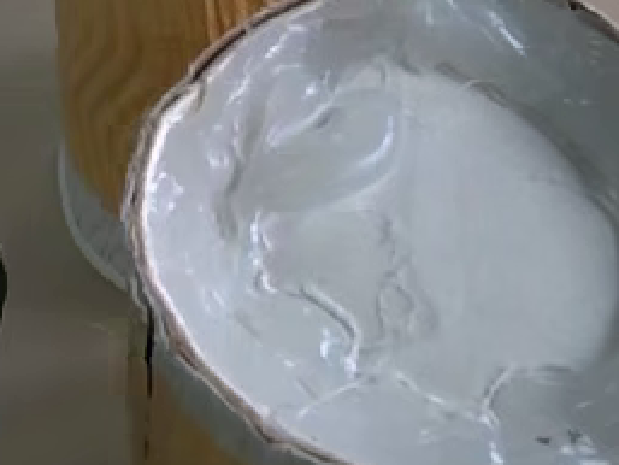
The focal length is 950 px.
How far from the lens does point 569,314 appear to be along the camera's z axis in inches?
3.09

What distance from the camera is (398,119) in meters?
0.09

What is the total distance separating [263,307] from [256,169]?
1.4 centimetres

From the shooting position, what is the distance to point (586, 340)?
0.08 metres

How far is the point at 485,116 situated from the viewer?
88mm

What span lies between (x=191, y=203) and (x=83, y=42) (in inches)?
2.54

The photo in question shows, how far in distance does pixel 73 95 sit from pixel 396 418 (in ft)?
0.30

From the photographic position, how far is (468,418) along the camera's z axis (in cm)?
7.3

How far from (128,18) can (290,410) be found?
71 millimetres

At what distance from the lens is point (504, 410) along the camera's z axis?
7.3cm

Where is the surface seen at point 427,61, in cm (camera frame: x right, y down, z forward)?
(1.1, -1.6, 9.0)

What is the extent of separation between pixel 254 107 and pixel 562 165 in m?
0.03

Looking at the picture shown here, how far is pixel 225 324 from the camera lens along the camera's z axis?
74 mm

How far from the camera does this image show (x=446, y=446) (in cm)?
7.1

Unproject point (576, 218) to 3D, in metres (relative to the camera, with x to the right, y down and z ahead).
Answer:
(0.023, -0.001, 0.084)

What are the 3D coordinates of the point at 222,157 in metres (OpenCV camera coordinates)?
(-0.008, -0.007, 0.083)

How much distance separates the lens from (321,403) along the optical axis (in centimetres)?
7.2
